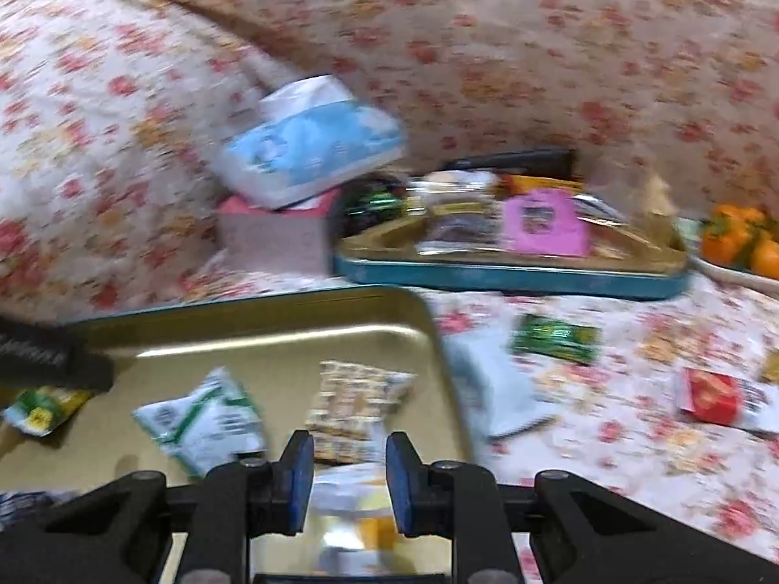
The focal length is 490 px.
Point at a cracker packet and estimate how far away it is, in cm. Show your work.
Pixel: (354, 404)
Endpoints: (312, 404), (388, 425)
Apparent size = √((388 − 312)² + (425 − 404)²) = 79 px
True size ≈ 4.2 cm
Distance from the camera = focal length × true size ÷ apparent size = 490 × 4.2 ÷ 79 = 26.1 cm
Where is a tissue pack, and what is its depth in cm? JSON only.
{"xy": [308, 144], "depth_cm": 39.1}
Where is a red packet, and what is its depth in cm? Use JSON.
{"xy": [711, 394], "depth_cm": 22.8}
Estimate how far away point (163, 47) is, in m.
0.400
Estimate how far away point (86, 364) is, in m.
0.151
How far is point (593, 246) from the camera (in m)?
0.364
